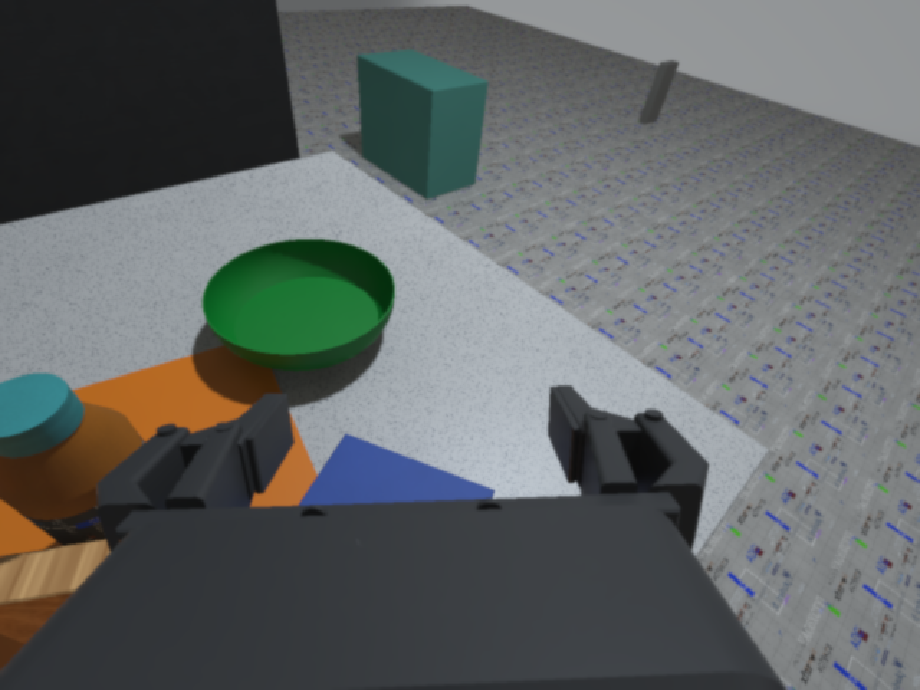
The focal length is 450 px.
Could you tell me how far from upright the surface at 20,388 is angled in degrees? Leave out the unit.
90

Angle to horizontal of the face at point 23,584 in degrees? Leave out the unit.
0

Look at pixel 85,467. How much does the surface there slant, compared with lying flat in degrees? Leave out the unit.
63

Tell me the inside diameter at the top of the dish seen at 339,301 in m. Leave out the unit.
0.136

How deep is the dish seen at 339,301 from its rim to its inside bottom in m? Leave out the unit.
0.031

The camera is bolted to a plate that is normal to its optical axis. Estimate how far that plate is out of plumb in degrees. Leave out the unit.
45

